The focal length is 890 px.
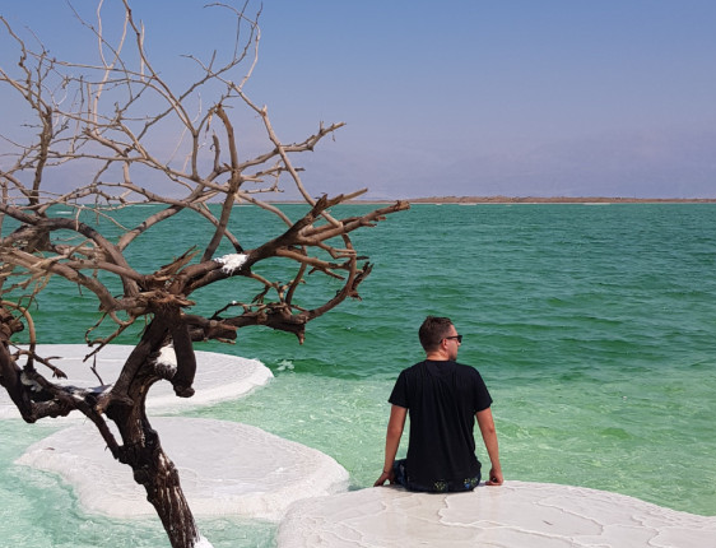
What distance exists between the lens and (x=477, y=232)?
210 feet

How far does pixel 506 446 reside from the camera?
28.4ft

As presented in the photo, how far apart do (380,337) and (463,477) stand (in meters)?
11.7

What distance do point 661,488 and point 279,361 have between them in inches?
291

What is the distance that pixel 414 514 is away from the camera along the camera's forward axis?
5203 mm

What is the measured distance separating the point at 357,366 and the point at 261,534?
817cm

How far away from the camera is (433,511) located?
5.24 metres

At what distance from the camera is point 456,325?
1882cm

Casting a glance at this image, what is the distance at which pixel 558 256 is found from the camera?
38.5 meters

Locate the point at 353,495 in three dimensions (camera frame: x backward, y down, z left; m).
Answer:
(-5.62, 1.41, 0.03)

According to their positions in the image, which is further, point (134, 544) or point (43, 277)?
point (134, 544)

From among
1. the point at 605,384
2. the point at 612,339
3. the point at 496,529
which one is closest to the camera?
the point at 496,529

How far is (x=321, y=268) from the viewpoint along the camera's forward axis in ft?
9.52

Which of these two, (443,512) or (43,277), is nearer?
(43,277)

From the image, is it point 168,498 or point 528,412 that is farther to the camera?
point 528,412

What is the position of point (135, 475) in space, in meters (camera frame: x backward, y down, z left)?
(-3.38, 0.79, 0.86)

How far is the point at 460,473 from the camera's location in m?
5.50

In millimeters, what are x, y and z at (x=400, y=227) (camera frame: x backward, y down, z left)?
(-73755, -3771, -3445)

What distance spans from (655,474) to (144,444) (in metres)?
5.78

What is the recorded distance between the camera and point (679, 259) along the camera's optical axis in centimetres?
3637

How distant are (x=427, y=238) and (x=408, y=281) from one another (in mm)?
25451

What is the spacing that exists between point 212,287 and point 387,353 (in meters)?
13.8

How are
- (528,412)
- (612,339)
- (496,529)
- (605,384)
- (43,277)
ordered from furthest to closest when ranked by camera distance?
1. (612,339)
2. (605,384)
3. (528,412)
4. (496,529)
5. (43,277)
